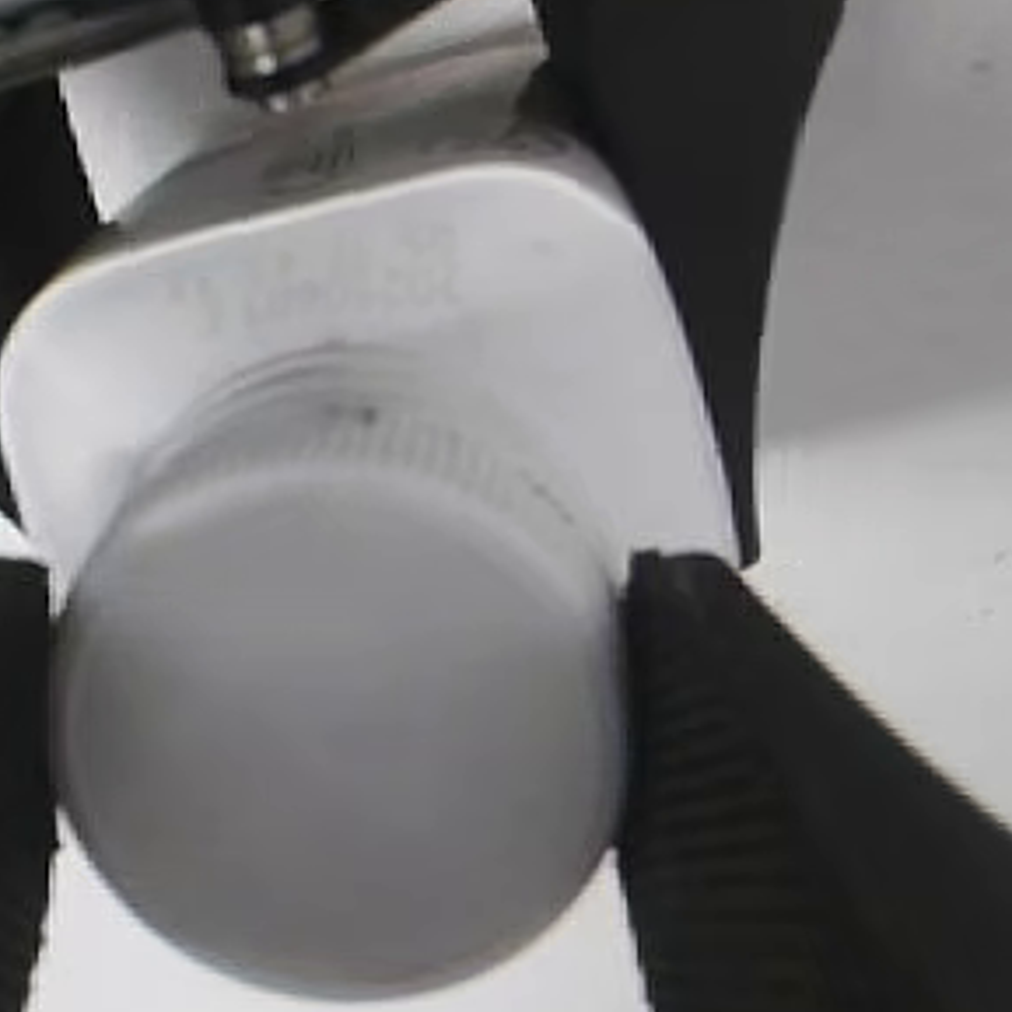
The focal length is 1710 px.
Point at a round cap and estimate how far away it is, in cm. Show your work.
Location: (337, 747)
Opposite edges: (339, 376), (339, 996)
Size in the image = 996 - 376 = 620 px
Physical size ≈ 4.2 cm
Distance = focal length * physical size / size in the image = 1710 * 4.2 / 620 = 11.6 cm
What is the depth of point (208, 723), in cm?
11.2
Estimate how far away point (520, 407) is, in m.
0.132
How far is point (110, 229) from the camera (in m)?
0.152
